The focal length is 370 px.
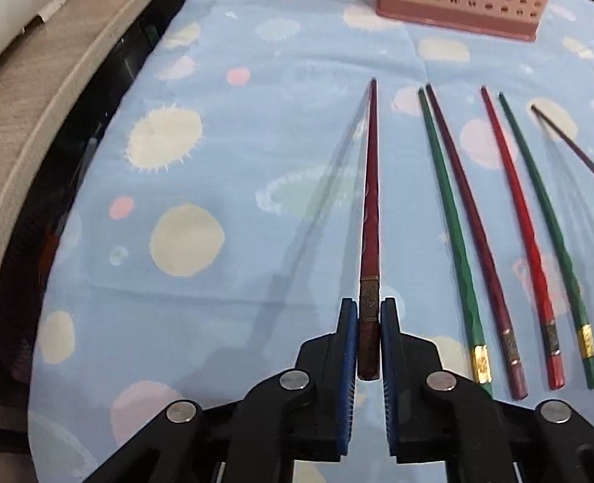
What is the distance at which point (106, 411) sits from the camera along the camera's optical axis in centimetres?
17.3

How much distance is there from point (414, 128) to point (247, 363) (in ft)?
0.630

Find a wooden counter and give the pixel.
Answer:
[6, 111]

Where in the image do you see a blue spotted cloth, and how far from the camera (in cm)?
[247,183], 23.4 cm

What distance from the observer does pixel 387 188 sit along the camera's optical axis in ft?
0.740

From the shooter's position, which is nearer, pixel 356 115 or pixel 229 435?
pixel 229 435

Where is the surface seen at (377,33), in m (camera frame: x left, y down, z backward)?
(-0.070, -0.197, -0.305)

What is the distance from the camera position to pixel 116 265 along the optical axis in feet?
0.699

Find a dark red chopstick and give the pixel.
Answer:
(371, 195)

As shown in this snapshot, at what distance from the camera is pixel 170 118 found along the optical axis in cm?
26.7

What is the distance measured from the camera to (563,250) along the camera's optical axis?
7.55 inches

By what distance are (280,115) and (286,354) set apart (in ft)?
0.546

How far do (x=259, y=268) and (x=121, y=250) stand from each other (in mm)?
92

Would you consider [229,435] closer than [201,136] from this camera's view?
Yes

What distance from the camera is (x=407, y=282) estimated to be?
0.197 metres

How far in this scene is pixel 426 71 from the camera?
0.903 feet

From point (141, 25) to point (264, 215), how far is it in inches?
18.09

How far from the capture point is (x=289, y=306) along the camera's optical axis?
0.645ft

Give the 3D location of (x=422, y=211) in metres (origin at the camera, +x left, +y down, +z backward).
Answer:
(-0.076, -0.018, -0.216)
